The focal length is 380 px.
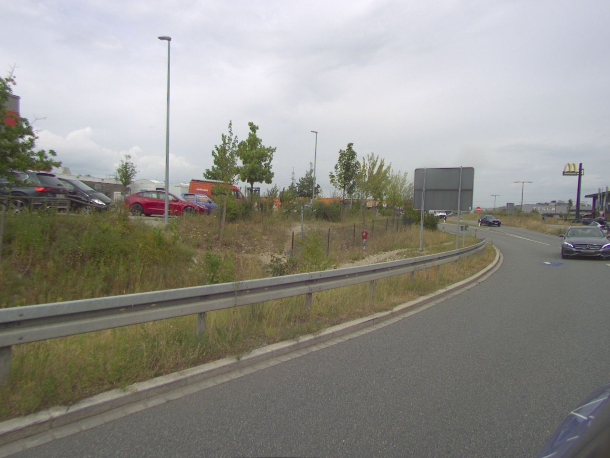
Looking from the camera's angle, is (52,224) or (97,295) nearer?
(97,295)

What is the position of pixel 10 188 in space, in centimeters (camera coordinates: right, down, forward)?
(-853, -112, 1038)

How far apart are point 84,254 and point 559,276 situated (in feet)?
46.6

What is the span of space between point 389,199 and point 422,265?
1013 inches

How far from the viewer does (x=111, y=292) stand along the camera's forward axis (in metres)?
10.8

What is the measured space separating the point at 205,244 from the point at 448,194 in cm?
1166

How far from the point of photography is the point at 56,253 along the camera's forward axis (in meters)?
10.2

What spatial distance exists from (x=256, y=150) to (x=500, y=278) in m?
13.5

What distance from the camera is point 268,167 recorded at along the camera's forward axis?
2070cm

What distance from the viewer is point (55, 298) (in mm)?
9087

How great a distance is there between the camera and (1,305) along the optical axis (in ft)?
26.4

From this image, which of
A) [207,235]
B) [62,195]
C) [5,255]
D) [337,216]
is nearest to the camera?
[5,255]

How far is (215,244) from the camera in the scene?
1585 centimetres

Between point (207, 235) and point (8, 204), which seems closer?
point (8, 204)

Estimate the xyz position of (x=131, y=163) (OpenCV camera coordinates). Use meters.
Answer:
(-16.02, -5.86, 33.91)

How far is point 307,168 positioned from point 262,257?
94.0 ft

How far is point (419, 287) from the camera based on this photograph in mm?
8585

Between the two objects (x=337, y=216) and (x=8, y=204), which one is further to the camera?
(x=337, y=216)

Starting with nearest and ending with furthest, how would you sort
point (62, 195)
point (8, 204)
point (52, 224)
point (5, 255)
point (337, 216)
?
point (5, 255), point (8, 204), point (52, 224), point (62, 195), point (337, 216)

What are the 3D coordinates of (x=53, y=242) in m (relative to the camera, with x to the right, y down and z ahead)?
(-7.38, 0.39, 10.64)

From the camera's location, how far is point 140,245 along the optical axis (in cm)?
1311

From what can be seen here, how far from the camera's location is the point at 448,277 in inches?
417

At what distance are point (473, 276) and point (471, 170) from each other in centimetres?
878
